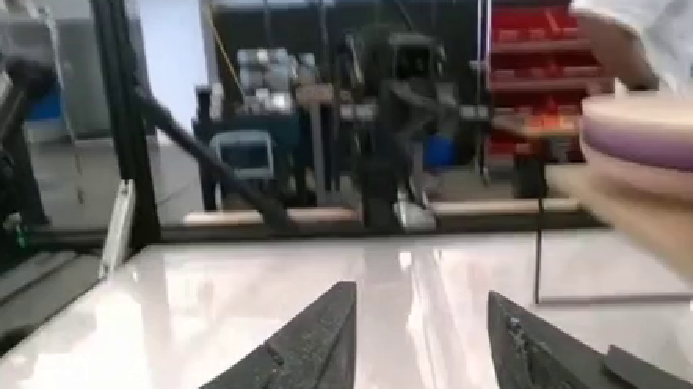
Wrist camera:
The z-distance from the camera to pixel (x=308, y=189) is 2820 millimetres.
The z-distance from the camera to pixel (x=220, y=298) is 566 millimetres.
The z-distance from the camera to pixel (x=7, y=377) is 433 millimetres.
The z-distance from the camera to pixel (x=278, y=361) is 70 millimetres.
